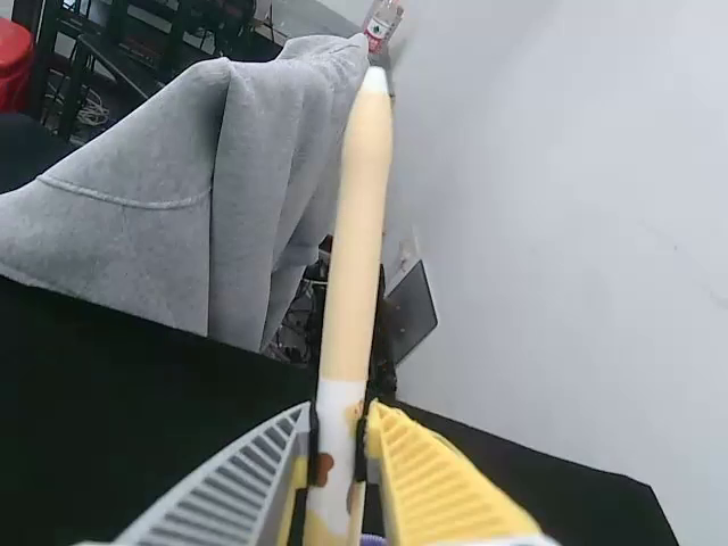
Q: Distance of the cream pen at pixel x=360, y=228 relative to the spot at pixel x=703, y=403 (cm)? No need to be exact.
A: 67 cm
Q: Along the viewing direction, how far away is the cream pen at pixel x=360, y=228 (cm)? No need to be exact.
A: 12 cm
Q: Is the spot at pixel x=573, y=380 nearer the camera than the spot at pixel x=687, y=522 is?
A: no
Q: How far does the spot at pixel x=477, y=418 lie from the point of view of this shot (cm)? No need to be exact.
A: 87 cm
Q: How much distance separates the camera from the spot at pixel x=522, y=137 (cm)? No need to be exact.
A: 103 cm
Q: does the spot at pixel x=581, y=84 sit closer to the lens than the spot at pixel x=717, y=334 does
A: no
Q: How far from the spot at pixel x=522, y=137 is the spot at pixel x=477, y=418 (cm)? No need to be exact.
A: 55 cm
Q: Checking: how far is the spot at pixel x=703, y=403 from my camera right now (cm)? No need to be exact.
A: 62 cm
